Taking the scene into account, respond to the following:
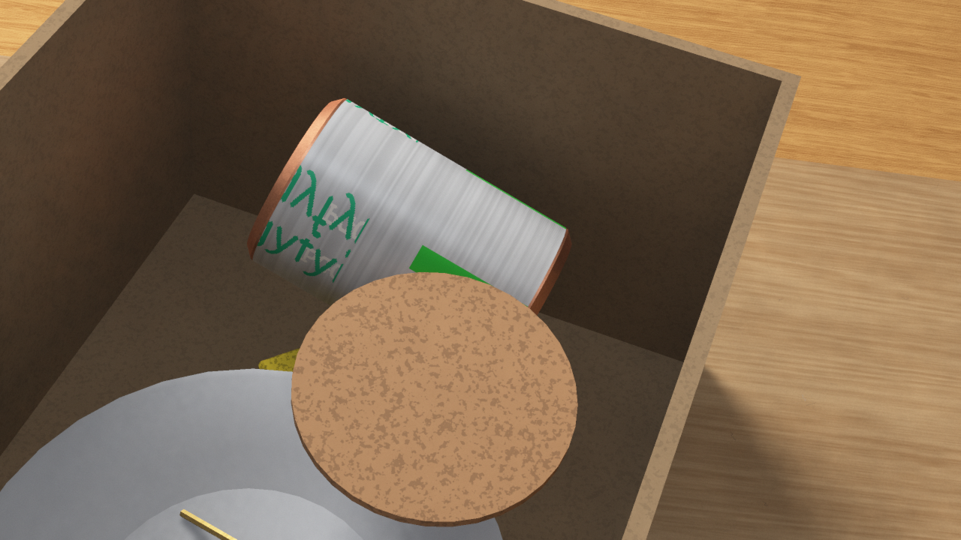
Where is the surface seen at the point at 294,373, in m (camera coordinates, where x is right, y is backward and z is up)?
(-0.065, -0.530, -0.036)

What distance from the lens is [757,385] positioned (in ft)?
2.263

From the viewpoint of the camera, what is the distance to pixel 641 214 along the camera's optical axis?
0.638 meters

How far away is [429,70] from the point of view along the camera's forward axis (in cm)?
62.4

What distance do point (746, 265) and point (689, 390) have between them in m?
0.292

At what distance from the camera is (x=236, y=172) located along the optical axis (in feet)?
2.318

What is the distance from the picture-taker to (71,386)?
641mm

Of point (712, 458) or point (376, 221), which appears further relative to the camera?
point (712, 458)

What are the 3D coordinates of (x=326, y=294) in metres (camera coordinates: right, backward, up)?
(-0.059, -0.585, -0.009)

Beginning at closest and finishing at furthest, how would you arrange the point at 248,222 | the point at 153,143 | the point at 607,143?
the point at 607,143 < the point at 153,143 < the point at 248,222

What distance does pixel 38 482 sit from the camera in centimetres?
54.4

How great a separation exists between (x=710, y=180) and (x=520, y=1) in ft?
0.349

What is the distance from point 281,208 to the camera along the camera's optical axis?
56.5 cm

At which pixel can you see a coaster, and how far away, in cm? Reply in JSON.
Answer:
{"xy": [433, 399], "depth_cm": 53.2}

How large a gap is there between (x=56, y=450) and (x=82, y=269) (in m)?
0.104

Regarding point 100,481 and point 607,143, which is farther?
point 607,143

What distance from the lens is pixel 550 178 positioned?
25.28 inches

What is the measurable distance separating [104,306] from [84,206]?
0.069 meters
